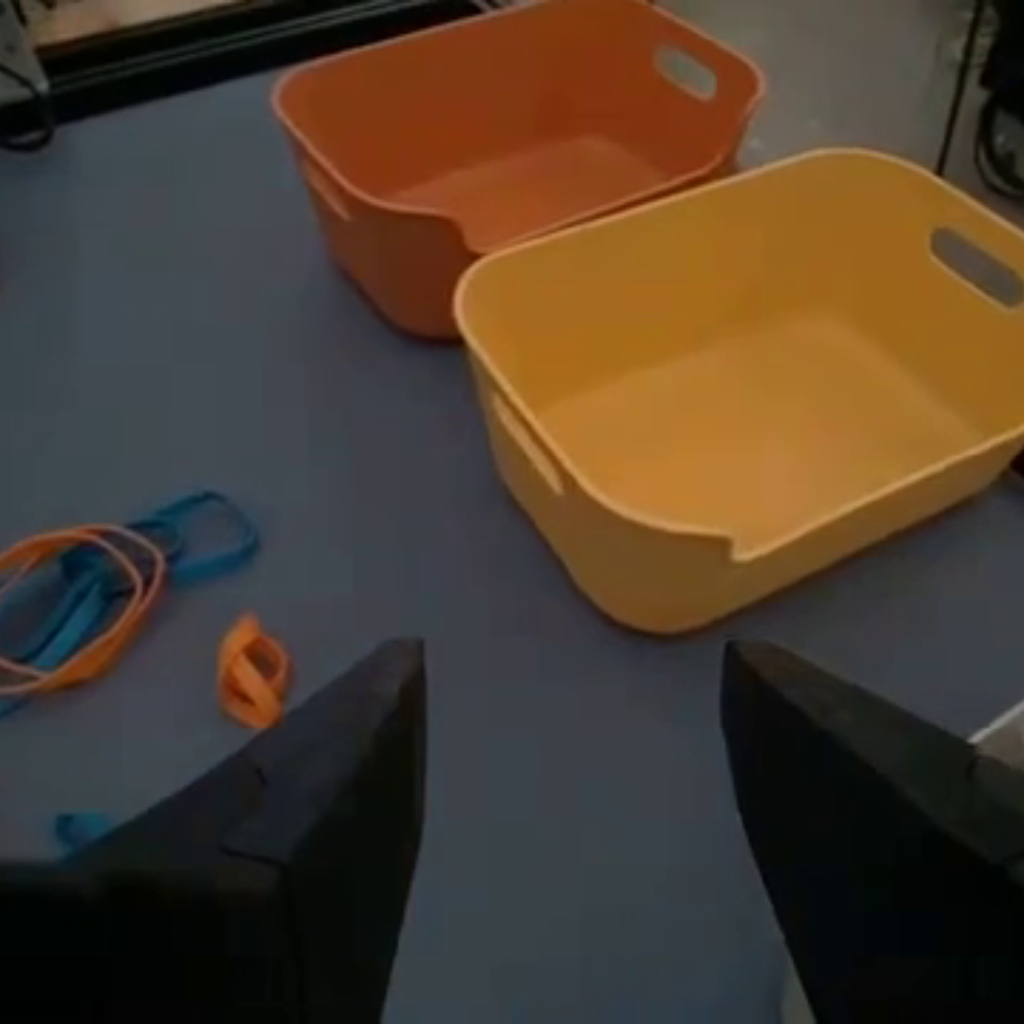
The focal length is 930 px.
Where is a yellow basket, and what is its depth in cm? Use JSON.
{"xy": [789, 371], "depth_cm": 40.2}
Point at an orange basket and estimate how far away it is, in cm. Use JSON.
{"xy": [519, 143], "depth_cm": 51.4}
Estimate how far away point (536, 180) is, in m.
0.51
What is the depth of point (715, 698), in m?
0.31
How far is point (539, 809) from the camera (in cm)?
28.2
